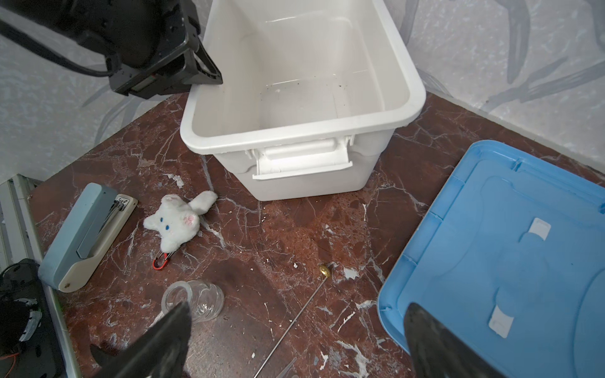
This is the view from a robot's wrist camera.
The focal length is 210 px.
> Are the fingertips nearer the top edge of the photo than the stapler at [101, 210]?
No.
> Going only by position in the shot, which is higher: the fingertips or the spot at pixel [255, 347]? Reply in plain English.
In the shot, the fingertips appear higher than the spot at pixel [255, 347].
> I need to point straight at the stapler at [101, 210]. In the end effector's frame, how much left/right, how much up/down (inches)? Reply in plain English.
Aligning the claw with the stapler at [101, 210] in the gripper frame takes 11.8 in left and 3.5 in down.
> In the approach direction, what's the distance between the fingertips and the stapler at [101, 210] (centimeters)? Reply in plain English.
Moving straight along its axis, the tool tip reaches the level of the stapler at [101, 210] after 22.7 cm.
